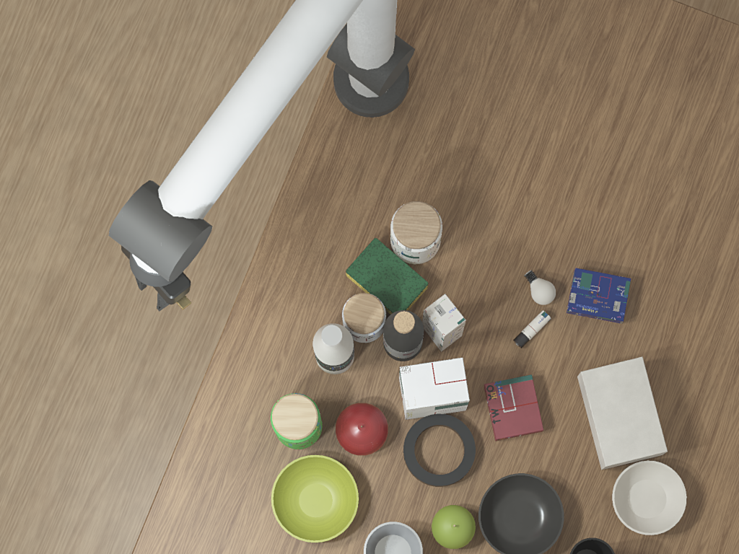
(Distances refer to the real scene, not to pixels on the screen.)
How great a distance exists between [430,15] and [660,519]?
0.862 m

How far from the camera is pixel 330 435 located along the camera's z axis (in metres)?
3.571

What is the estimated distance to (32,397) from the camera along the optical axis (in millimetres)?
4299

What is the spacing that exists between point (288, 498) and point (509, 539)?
1.119 ft

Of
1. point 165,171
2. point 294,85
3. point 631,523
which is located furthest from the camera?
point 165,171

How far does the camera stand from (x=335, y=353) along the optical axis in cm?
342.3

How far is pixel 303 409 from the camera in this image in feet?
11.246

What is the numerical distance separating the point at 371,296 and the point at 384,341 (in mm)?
70

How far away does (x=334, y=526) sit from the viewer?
11.583 feet

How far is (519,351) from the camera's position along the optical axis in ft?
11.778

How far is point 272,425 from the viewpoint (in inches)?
135.57

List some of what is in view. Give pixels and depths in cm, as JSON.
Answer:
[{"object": "jar", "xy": [416, 232], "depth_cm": 347.9}, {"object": "box", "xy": [434, 388], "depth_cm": 342.6}]

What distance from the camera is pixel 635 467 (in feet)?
11.592

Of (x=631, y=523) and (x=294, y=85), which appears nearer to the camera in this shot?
(x=294, y=85)

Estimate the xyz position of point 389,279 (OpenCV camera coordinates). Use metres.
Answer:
(0.030, 0.004, 3.568)

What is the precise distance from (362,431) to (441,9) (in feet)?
2.248

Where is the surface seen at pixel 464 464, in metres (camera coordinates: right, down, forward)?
(0.144, 0.283, 3.539)
